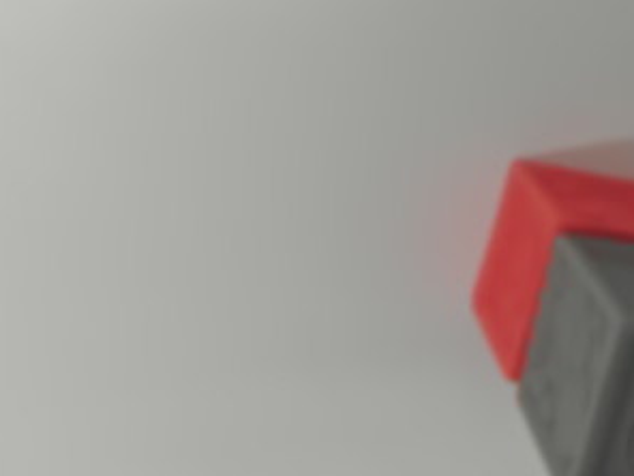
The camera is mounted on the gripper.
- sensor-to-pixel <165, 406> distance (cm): 38.8
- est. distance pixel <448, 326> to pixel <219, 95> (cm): 11.3
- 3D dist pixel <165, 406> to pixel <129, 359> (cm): 2.2
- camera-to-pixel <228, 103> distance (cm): 34.9
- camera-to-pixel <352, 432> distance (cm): 39.6
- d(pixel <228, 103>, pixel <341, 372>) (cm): 10.4
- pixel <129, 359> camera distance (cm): 38.0
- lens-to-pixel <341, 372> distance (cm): 38.7
